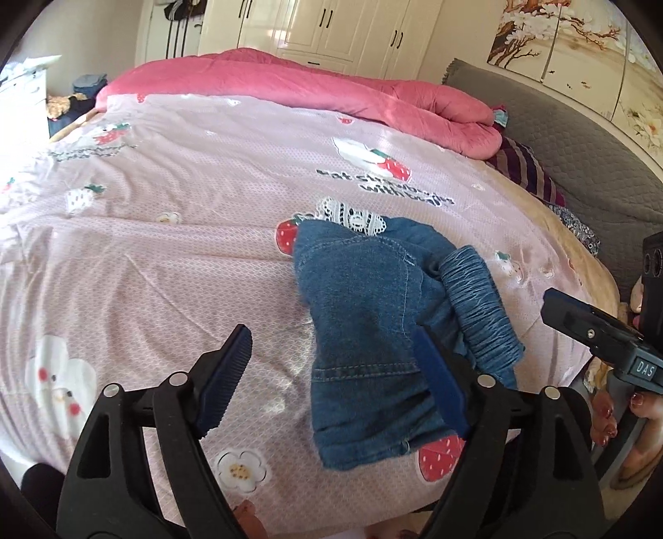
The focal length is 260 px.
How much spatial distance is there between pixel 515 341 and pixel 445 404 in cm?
9.5

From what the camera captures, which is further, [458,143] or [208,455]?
[458,143]

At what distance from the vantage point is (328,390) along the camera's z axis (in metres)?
0.117

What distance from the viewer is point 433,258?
0.195 meters

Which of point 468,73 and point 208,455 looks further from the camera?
point 468,73

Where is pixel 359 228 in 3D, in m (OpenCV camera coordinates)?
(0.025, -0.032, 0.224)

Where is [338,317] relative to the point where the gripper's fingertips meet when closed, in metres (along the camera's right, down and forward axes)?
(0.004, -0.006, 0.003)

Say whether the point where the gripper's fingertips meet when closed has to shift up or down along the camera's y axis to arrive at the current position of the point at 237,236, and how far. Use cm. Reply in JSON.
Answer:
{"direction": "up", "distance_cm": 6.1}

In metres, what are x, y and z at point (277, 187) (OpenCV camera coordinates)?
(-0.067, -0.097, 0.308)

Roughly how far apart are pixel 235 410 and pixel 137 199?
25.6 centimetres

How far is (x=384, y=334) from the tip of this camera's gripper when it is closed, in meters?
0.031

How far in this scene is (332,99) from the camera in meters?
0.609

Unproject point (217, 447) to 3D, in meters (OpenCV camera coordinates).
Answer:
(-0.069, 0.111, 0.113)

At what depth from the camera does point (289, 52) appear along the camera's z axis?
186.6cm

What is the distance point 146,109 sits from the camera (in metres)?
0.437

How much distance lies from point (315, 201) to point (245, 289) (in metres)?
0.157

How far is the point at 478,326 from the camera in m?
0.140

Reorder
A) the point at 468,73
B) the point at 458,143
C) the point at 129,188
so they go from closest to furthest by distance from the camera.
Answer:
the point at 129,188 < the point at 458,143 < the point at 468,73

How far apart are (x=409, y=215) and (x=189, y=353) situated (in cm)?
30.8

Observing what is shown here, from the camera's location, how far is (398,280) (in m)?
0.163

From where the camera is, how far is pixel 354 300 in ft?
0.467

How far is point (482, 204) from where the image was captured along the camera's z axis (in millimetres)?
441

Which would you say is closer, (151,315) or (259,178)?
(151,315)

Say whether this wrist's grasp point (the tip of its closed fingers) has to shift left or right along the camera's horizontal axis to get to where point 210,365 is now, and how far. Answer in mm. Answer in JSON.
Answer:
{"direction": "left", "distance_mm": 42}

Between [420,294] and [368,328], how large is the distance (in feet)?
0.175

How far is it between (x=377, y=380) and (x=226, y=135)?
0.449 metres

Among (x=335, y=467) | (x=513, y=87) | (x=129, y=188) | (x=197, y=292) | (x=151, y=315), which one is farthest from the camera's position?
(x=513, y=87)
